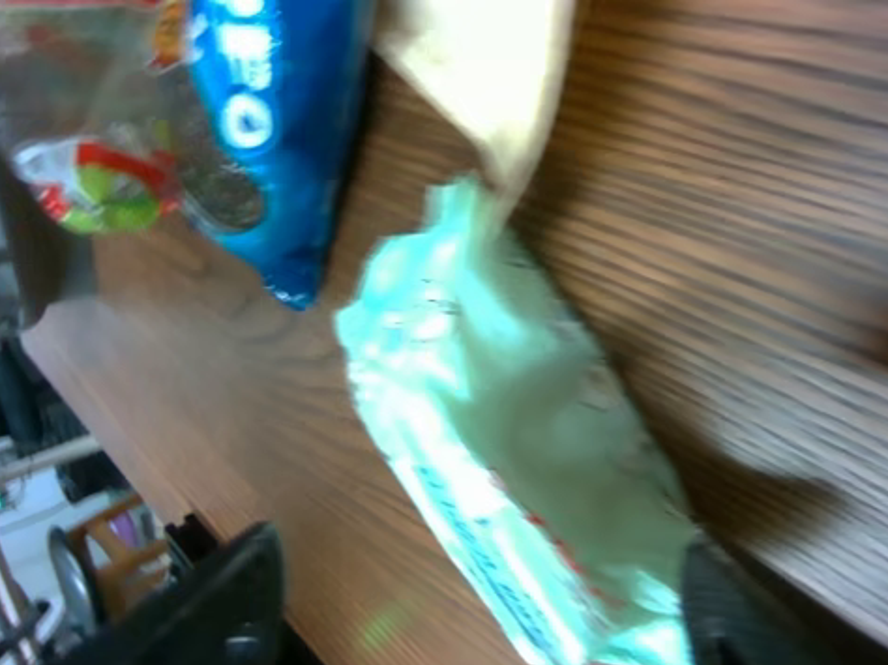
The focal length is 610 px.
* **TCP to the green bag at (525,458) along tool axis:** 3 centimeters
